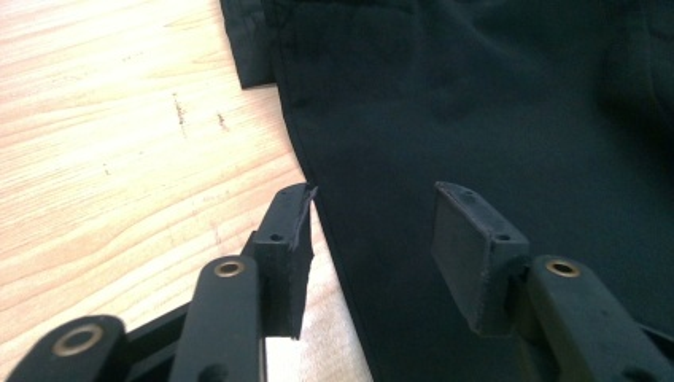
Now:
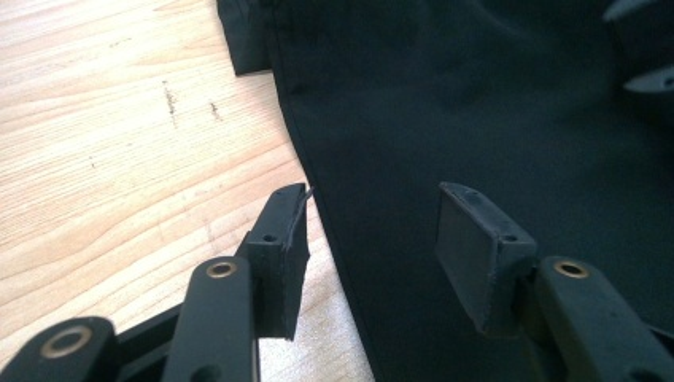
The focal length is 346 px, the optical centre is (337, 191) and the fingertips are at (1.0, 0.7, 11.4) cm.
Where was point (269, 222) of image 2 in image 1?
[275, 221]
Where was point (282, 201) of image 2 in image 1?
[287, 201]
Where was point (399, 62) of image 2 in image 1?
[396, 78]
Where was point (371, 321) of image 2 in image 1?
[367, 318]
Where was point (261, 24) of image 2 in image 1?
[266, 41]
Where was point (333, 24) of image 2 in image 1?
[334, 41]
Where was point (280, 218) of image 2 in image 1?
[286, 218]
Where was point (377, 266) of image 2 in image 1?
[373, 268]
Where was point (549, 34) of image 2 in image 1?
[536, 52]
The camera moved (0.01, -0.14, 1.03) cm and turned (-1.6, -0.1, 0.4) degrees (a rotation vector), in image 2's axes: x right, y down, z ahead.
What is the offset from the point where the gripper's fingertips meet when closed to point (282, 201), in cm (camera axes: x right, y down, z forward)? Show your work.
Match in image 1: (287, 201)
Lens distortion: small
Corrected for the turn = (287, 201) rotated by (1.6, 0.1, -0.4) degrees = (288, 192)
Parallax in y = 192 − 201 = -9 px, too small to triangulate
Depth by eye ≈ 9.0 cm
Right of the camera = (x − centre x) × depth ÷ focal length = (282 − 337) × 9.0 ÷ 346 = -1.4 cm
Down from the camera = (y − centre y) × depth ÷ focal length = (201 − 191) × 9.0 ÷ 346 = 0.3 cm
From the fingertips = (right, down, depth) − fingertips = (-1.4, 0.3, 9.0) − (1.0, 0.7, 11.4) = (-2.4, -0.4, -2.4) cm
Between the fingers? maybe
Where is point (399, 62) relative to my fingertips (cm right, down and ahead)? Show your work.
Match in image 1: (396, 78)
Lens distortion: small
Corrected for the turn = (396, 78) rotated by (1.6, 0.1, -0.4) degrees = (396, 67)
Parallax in y = 67 − 62 = 5 px, too small to triangulate
Depth by eye ≈ 18.9 cm
Right of the camera = (x − centre x) × depth ÷ focal length = (399 − 337) × 18.9 ÷ 346 = 3.4 cm
Down from the camera = (y − centre y) × depth ÷ focal length = (62 − 191) × 18.9 ÷ 346 = -7.0 cm
From the fingertips = (right, down, depth) − fingertips = (3.4, -7.0, 18.9) − (1.0, 0.7, 11.4) = (2.4, -7.7, 7.5) cm
Between the fingers? no
